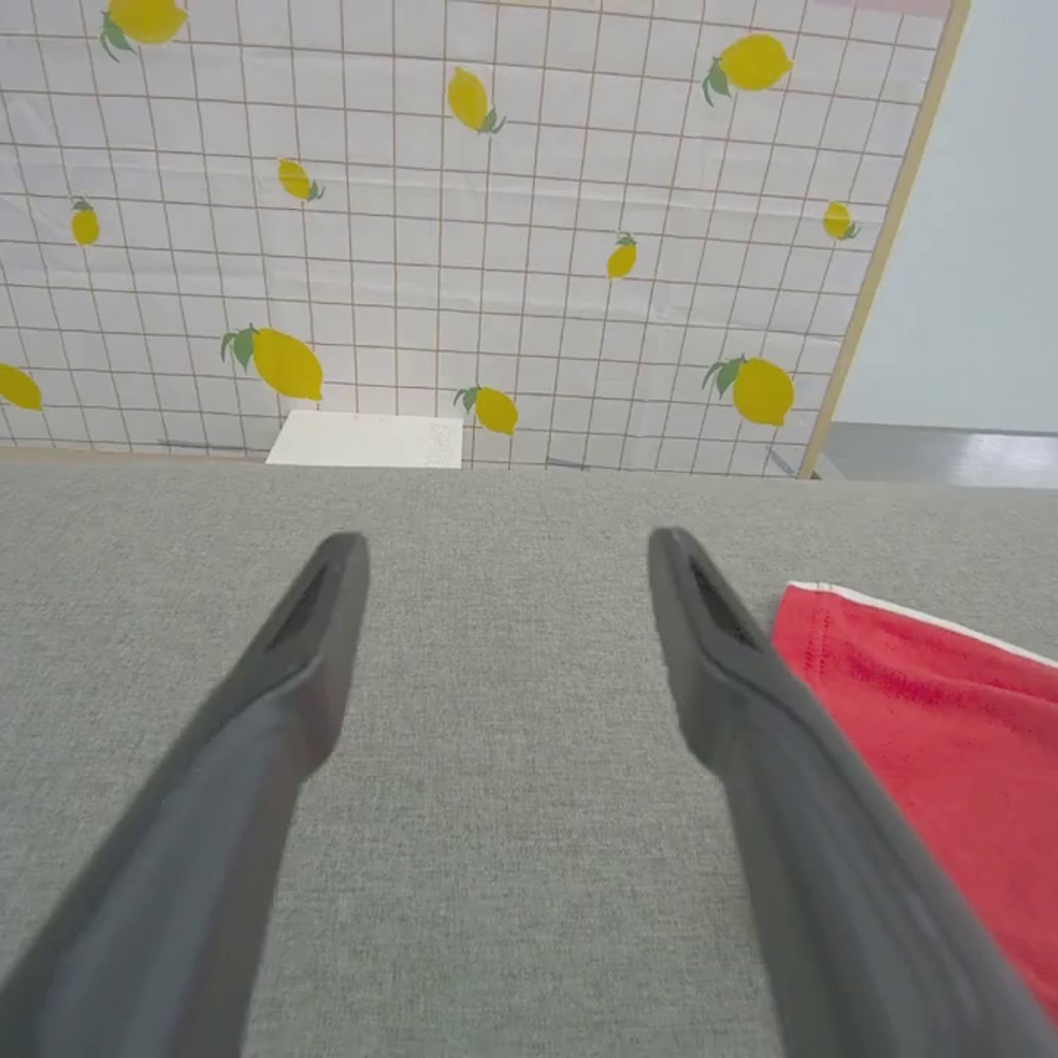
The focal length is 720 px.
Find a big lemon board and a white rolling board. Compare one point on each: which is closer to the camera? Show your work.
Big lemon board: pixel (174, 218), depth ≈ 76.0 cm
White rolling board: pixel (331, 438), depth ≈ 84.8 cm
Depths: 76.0 < 84.8
Answer: big lemon board
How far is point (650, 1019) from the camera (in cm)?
17.0
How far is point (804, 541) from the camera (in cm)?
34.7
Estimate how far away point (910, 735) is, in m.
0.237
